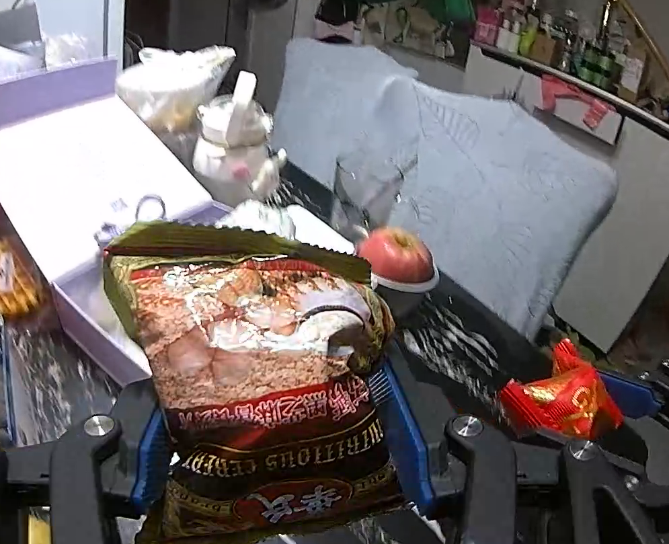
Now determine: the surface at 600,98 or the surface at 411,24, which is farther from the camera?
surface at 411,24

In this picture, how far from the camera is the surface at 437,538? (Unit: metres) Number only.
0.261

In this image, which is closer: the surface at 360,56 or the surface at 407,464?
surface at 407,464

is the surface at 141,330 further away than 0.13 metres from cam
No.

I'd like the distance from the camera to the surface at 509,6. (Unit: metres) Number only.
1.604

